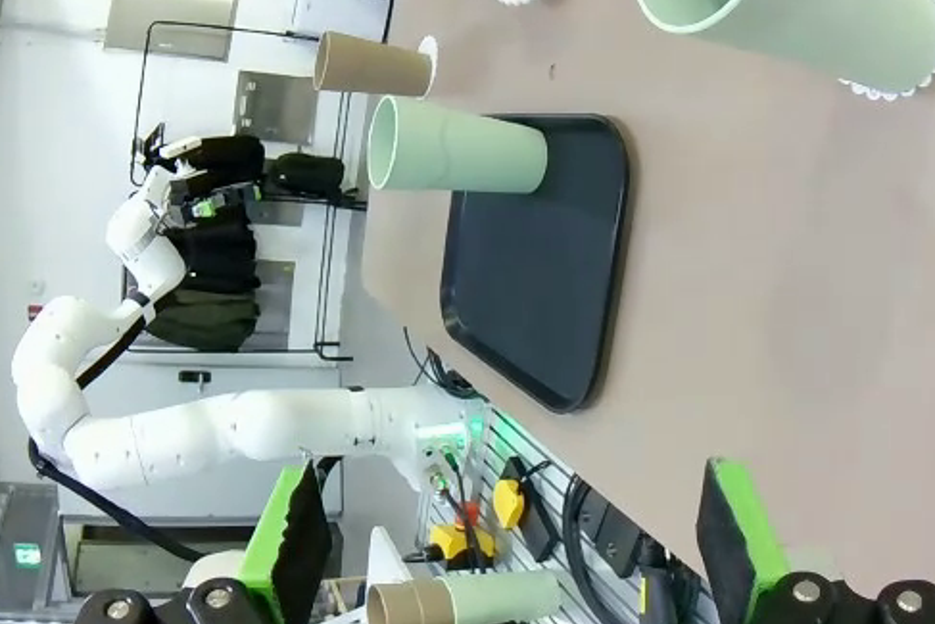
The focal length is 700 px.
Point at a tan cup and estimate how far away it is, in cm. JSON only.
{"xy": [352, 64], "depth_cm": 90.7}
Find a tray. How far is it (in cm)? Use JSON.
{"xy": [532, 260], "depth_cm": 68.3}
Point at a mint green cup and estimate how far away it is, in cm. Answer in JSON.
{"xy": [780, 6], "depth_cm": 24.5}
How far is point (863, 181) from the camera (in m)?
0.36
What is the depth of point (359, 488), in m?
4.20
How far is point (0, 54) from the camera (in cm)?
328.6
